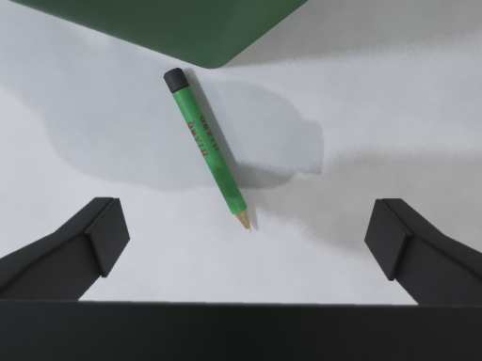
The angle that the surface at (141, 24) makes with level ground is 90 deg.
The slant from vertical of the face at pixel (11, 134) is 90 deg.
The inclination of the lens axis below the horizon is 70 deg.
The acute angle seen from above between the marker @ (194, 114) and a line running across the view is 66 deg.
